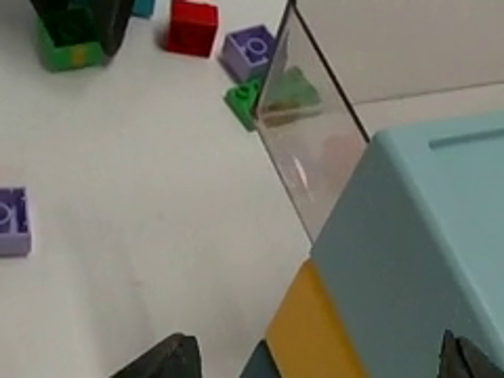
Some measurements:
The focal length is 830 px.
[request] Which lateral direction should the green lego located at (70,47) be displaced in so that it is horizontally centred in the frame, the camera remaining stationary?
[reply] Right.
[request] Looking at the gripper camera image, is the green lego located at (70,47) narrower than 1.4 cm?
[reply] No.
